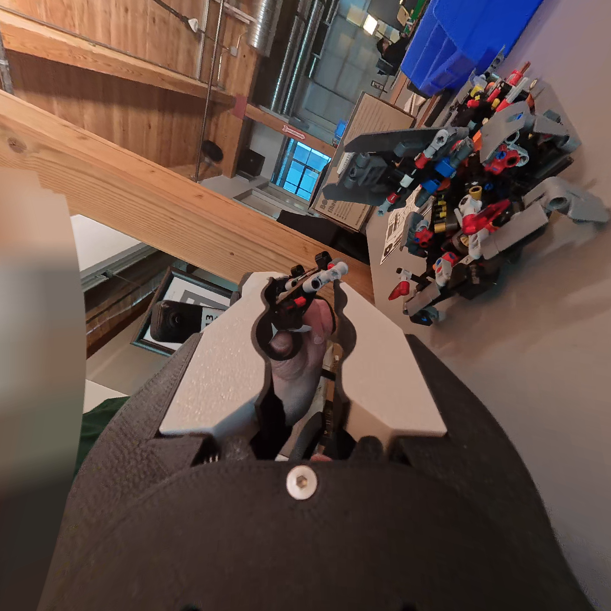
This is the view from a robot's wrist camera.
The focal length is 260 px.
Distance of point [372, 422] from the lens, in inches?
2.6 inches
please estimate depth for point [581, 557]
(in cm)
8.4 centimetres
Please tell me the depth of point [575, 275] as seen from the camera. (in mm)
124 millimetres
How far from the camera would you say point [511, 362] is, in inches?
5.4 inches
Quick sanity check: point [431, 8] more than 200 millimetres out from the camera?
yep
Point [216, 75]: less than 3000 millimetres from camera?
nope
